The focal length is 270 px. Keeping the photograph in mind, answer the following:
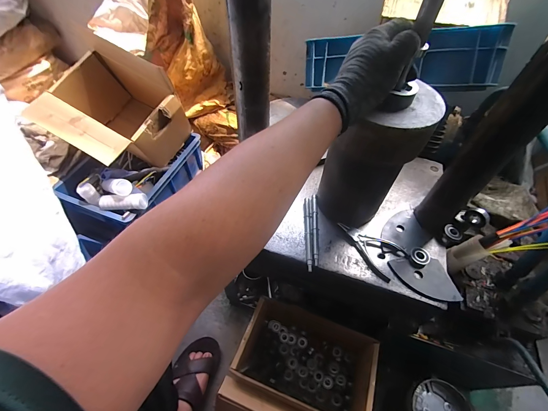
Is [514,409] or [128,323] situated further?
[514,409]

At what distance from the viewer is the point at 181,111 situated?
2.803 ft

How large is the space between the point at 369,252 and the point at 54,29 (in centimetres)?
170.5

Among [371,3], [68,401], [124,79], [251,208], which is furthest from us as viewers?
[124,79]

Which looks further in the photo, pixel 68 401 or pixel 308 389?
pixel 308 389

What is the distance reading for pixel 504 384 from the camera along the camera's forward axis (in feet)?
2.130

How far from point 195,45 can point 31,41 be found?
894mm

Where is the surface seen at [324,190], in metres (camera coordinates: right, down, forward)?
(0.104, -0.030, 0.549)

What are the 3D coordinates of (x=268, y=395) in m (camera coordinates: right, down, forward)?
(-0.013, 0.423, 0.596)

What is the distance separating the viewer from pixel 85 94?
34.58 inches

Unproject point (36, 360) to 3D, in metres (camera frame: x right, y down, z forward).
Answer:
(-0.120, 0.078, 0.136)

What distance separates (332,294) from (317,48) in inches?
27.33

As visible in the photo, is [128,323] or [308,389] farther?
[308,389]

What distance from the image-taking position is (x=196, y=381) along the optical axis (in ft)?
2.361

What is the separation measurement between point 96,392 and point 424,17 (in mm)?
443

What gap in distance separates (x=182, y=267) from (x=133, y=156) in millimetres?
922

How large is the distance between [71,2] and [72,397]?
5.344ft

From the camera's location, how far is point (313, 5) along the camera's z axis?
0.869 meters

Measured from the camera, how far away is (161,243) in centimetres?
17.6

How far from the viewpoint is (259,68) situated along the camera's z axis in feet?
1.420

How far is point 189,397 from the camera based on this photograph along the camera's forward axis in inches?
27.52

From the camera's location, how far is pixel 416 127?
34.7 cm

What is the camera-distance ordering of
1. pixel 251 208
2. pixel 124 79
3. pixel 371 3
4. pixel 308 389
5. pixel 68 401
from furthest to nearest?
pixel 124 79 > pixel 371 3 > pixel 308 389 > pixel 251 208 > pixel 68 401
